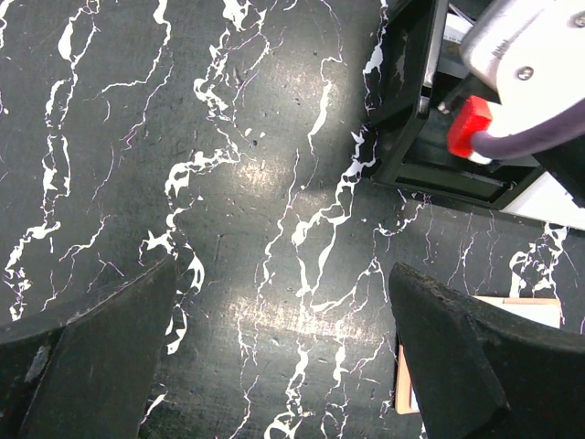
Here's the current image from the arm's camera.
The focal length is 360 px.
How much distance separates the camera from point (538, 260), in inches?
13.6 inches
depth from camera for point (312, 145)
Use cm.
29.8 centimetres
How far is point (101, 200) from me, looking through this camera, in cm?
26.7 centimetres
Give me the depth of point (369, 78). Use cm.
30.7 centimetres
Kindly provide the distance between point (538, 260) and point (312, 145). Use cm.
25.0 centimetres
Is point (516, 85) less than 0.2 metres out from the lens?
yes
